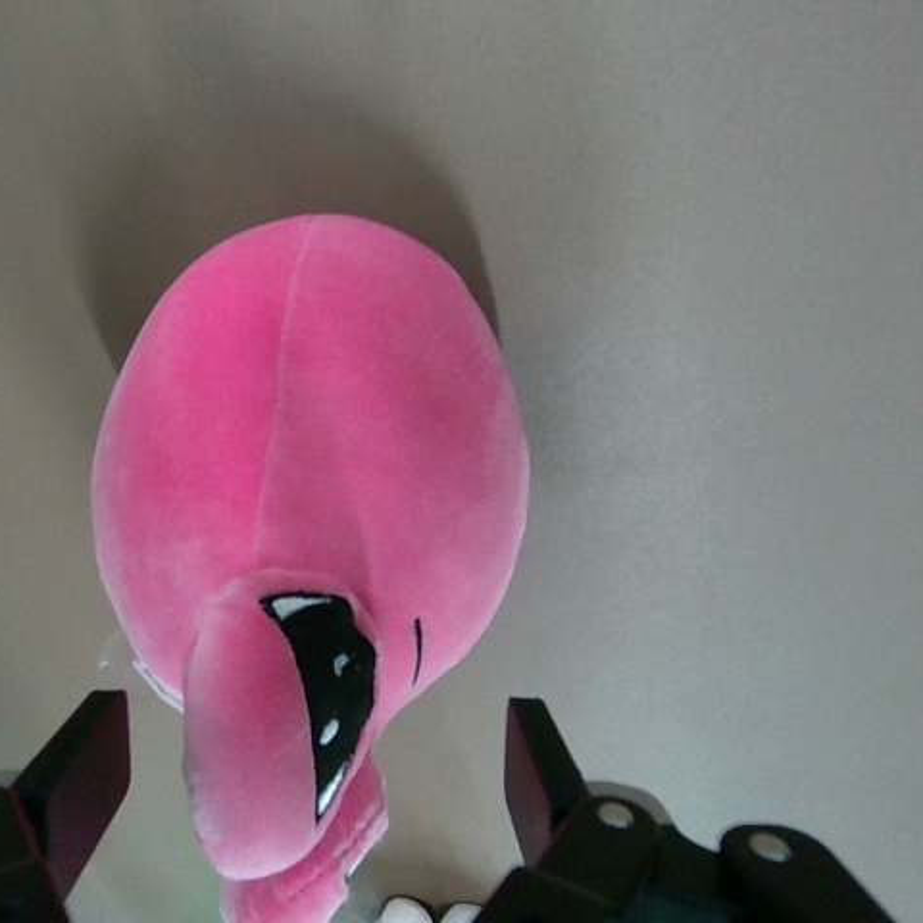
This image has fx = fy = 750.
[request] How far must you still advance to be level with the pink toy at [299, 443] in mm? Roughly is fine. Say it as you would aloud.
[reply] Twenty-three millimetres.
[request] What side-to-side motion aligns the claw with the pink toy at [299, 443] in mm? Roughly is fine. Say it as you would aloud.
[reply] Left: five millimetres.
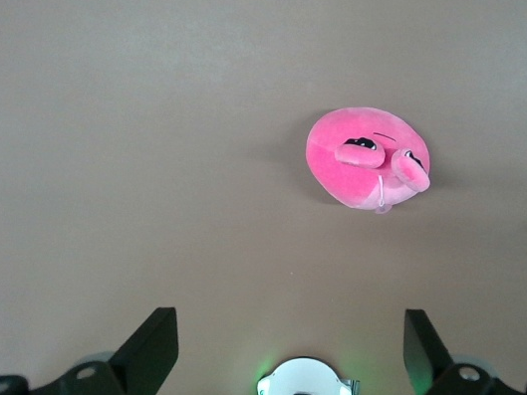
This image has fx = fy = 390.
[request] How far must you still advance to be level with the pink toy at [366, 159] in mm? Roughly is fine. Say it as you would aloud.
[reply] Three hundred twelve millimetres.
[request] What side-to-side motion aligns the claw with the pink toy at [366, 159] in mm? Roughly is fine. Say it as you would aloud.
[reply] Right: seventy-one millimetres.
